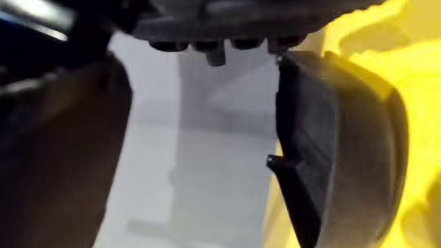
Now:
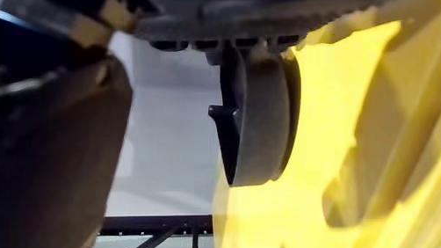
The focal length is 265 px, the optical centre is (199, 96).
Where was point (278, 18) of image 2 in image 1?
on the gripper
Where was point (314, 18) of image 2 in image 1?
on the gripper
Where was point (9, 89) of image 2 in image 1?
on the gripper
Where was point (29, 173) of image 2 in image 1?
on the gripper
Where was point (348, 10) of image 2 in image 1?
on the gripper
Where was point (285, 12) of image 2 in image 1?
on the gripper
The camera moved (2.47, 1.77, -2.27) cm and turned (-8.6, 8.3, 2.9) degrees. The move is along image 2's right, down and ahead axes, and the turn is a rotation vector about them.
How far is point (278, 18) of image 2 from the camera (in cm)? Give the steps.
Match in image 1: it moves with the camera, so can't triangulate
Depth: about 6.4 cm
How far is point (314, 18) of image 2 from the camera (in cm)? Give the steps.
Match in image 1: it moves with the camera, so can't triangulate
Depth: about 6.6 cm
